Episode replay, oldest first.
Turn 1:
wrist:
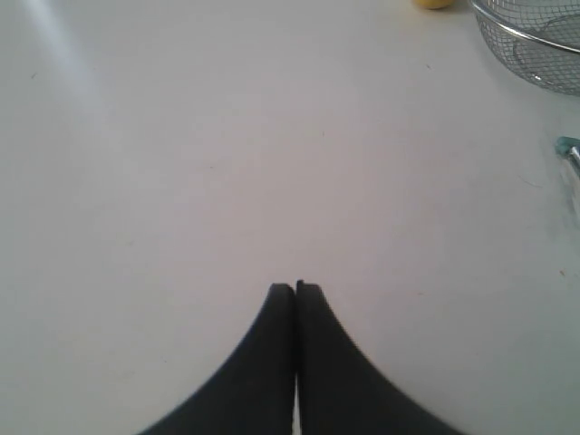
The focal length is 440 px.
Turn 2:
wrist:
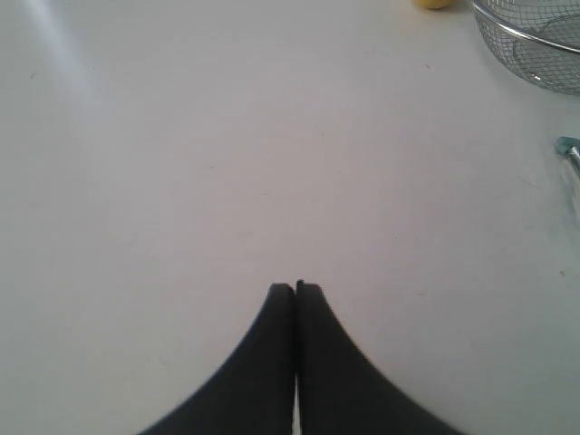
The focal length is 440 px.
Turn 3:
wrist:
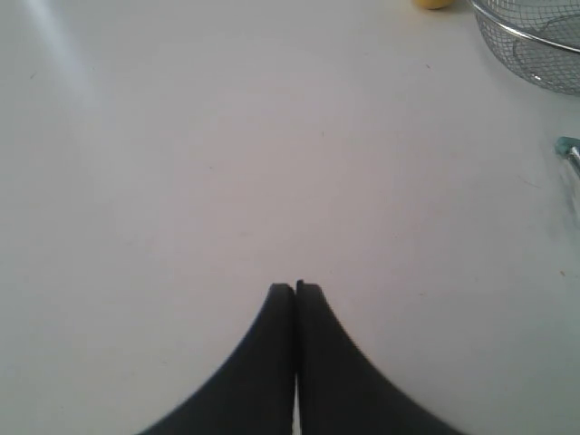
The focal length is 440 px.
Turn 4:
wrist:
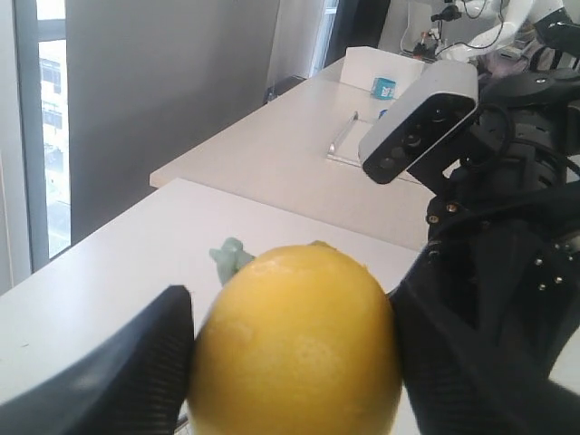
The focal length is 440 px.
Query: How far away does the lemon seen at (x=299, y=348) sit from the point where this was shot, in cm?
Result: 9.7 centimetres
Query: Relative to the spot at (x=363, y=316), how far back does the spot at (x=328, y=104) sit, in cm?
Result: 141.3 centimetres
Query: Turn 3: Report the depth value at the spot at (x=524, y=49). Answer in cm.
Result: 36.5 centimetres
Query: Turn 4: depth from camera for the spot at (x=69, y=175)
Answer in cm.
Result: 102.8 centimetres
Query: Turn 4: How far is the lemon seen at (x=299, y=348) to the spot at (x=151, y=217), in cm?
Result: 60.4 centimetres
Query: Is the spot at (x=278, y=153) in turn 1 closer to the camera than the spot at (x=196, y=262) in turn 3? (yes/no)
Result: No
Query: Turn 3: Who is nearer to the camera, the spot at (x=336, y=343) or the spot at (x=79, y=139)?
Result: The spot at (x=336, y=343)
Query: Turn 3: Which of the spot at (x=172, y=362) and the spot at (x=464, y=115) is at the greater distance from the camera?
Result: The spot at (x=464, y=115)
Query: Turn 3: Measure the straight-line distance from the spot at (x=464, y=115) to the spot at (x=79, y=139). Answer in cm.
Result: 29.6 centimetres
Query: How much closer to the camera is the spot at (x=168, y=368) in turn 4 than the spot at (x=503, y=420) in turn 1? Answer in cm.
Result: 9.7 centimetres
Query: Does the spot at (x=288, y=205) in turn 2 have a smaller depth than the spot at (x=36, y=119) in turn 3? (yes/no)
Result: Yes
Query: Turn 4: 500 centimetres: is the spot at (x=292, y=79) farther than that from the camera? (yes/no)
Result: No
